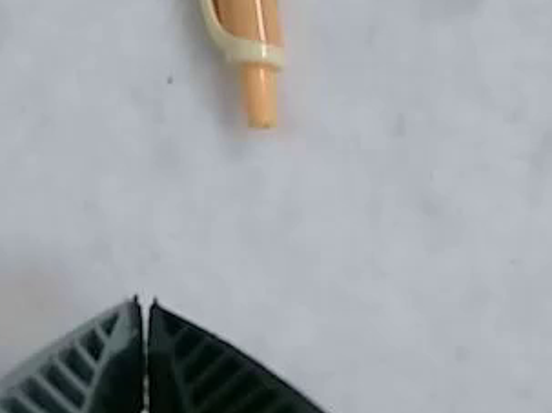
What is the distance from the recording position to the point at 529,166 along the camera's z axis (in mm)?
175

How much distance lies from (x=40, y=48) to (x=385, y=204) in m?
0.080

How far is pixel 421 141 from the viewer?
174 mm

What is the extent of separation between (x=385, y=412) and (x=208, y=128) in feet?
0.218

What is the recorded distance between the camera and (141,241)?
6.60 inches

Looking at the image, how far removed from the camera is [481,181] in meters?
0.174

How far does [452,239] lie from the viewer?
17.1 cm

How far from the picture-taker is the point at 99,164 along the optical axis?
0.169m

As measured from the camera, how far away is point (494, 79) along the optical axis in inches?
6.96

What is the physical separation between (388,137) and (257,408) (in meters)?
0.080

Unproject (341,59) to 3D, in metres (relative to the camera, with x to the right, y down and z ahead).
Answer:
(0.014, -0.031, 0.175)

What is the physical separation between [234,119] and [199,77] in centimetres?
1.2

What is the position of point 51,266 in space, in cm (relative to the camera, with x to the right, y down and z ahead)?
(-4.6, 1.2, 16.6)

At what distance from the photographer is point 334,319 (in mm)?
167

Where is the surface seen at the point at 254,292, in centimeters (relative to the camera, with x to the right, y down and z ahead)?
(-0.4, 1.7, 16.4)

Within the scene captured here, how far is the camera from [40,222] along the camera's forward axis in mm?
167

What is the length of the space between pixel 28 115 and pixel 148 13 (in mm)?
34
